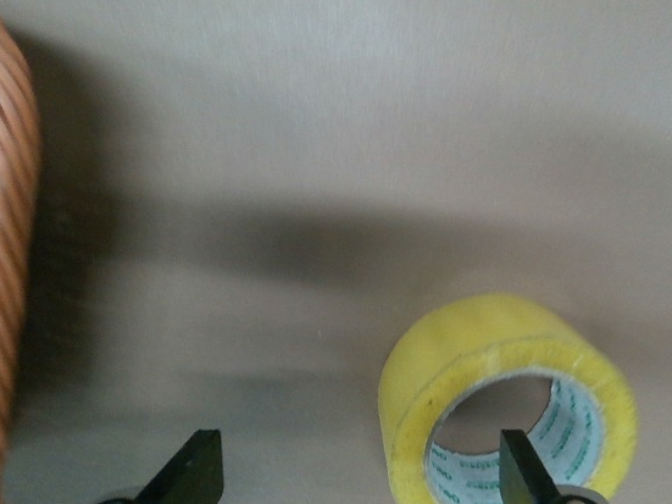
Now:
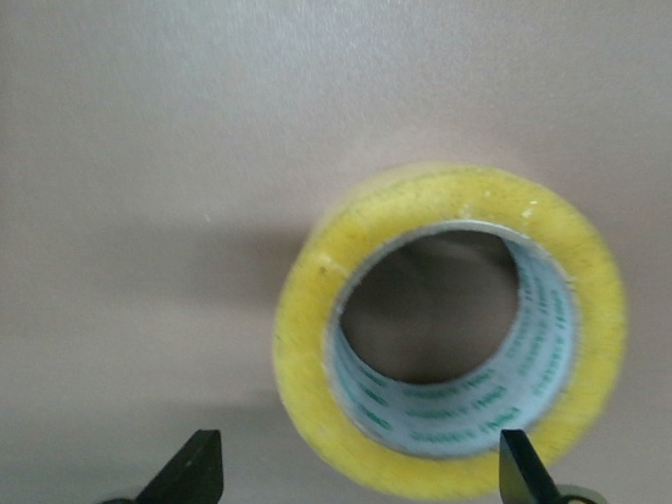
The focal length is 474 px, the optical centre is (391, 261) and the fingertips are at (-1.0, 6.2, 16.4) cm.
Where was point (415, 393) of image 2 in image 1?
[469, 464]
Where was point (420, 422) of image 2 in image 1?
[478, 494]
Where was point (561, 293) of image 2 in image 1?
[593, 413]
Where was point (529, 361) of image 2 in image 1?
[561, 449]
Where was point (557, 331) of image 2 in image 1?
[586, 434]
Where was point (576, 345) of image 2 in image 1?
[600, 449]
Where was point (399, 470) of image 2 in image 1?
out of view
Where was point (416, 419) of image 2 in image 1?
[474, 490]
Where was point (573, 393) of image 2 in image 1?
[596, 481]
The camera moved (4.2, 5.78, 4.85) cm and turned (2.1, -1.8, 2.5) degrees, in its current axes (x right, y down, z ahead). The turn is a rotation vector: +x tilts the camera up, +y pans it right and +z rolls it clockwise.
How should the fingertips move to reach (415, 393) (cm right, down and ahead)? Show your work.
Match in image 1: (469, 464)
Lens distortion: small
With the camera's turn undone = (469, 464) rotated by (-2.1, 1.8, -2.5) degrees = (495, 482)
Parallax in y = 482 - 393 = 89 px
Pixels from centre = 482 - 261 = 221 px
Depth = (focal length * move down - pixels from centre * move ahead) / parallax = (474 * 5.78 - 221 * 4.85) / 89 = (2739.72 - 1071.85) / 89 = 1667.87 / 89 = 18.7 cm
Right of the camera = (x - centre x) * depth / focal length = (415 - 391) * 18.7 / 474 = 0.9 cm
Down from the camera = (y - centre y) * depth / focal length = (393 - 261) * 18.7 / 474 = 5.2 cm
From the fingertips = (right, down, depth) - fingertips = (0.9, 5.2, 18.7) - (-1.0, 6.2, 16.4) = (1.9, -1.0, 2.3) cm
Would closing now pinch that exact spot? no
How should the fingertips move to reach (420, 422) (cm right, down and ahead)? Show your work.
Match in image 1: (478, 494)
Lens distortion: small
With the camera's turn undone = (478, 494) rotated by (-2.1, 1.8, -2.5) degrees = (506, 513)
Parallax in y = 513 - 422 = 91 px
Pixels from centre = 513 - 261 = 252 px
Depth = (focal length * move down - pixels from centre * move ahead) / parallax = (474 * 5.78 - 252 * 4.85) / 91 = (2739.72 - 1222.2) / 91 = 1517.52 / 91 = 16.7 cm
Right of the camera = (x - centre x) * depth / focal length = (420 - 391) * 16.7 / 474 = 1.0 cm
Down from the camera = (y - centre y) * depth / focal length = (422 - 261) * 16.7 / 474 = 5.7 cm
From the fingertips = (right, down, depth) - fingertips = (1.0, 5.7, 16.7) - (-1.0, 6.2, 16.4) = (2.0, -0.5, 0.3) cm
Would closing now pinch that exact spot? maybe
